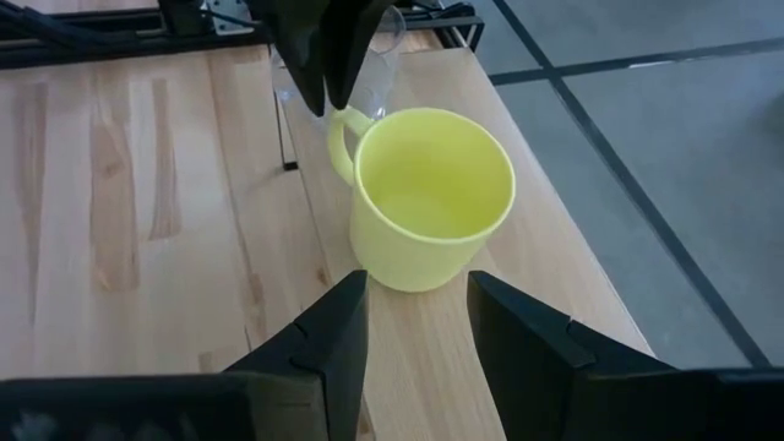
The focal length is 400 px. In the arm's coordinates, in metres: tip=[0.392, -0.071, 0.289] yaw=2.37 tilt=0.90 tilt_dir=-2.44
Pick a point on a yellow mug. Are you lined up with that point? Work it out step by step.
Yellow mug: pixel (433, 196)
Where the gripper would land if lowered straight down: (376, 377)
Offset right in the picture ≈ 0.033 m
Offset up in the picture ≈ 0.111 m
Picture right, in the arm's axes = (cos(yaw), sin(yaw)) = (cos(2.37), sin(2.37)) = (-0.717, 0.697)
Picture up, in the arm's axes = (-sin(yaw), cos(yaw)) = (-0.697, -0.717)
Move = offset right × picture right + offset up × picture up = 0.033 × (-0.717, 0.697) + 0.111 × (-0.697, -0.717) = (-0.101, -0.057) m
New position = tip + move = (0.392, -0.071) + (-0.101, -0.057) = (0.291, -0.128) m
Distance to move = √((-0.101)² + (-0.057)²) = 0.116 m
Lined up (within 0.02 m)? 0.116 ≥ 0.02, so no
